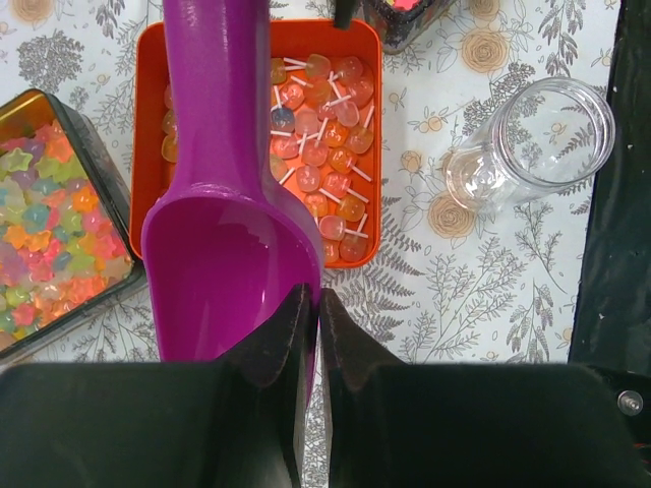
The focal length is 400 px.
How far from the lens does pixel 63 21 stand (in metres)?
0.36

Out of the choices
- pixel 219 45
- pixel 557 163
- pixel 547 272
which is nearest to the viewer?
pixel 219 45

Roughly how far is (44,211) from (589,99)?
0.41 m

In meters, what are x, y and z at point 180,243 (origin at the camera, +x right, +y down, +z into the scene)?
(-0.047, -0.001, 0.137)

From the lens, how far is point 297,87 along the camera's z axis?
340 mm

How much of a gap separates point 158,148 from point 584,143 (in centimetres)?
30.7

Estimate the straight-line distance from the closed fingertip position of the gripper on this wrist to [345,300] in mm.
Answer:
192

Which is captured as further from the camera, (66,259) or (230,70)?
(66,259)

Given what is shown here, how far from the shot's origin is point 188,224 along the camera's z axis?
0.444 feet

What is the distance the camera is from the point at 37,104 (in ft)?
1.04

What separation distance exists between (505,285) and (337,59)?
0.784 feet

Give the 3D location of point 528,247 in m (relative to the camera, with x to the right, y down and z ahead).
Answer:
(0.177, 0.000, 0.333)

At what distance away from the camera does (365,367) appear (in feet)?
0.25

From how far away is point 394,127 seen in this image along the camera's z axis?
0.34 meters

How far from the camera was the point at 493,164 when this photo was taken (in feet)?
0.78

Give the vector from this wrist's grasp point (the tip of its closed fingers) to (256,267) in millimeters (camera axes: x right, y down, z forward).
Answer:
(-23, -10, 10)

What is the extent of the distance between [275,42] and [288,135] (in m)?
0.07

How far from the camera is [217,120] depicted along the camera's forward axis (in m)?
0.10

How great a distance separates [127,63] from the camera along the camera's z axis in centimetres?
35.7

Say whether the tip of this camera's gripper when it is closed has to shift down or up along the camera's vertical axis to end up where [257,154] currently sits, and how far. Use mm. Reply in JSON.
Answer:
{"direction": "up", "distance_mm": 43}

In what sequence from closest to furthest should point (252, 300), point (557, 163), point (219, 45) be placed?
1. point (219, 45)
2. point (252, 300)
3. point (557, 163)

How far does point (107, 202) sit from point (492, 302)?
0.32m

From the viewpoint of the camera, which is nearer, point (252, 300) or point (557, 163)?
point (252, 300)

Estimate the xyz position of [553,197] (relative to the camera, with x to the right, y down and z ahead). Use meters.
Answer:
(0.199, -0.042, 0.334)

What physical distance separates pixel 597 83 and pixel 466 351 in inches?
9.97

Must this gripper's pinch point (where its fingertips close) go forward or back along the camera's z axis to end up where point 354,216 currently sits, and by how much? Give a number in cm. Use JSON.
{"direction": "forward", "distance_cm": 18.3}
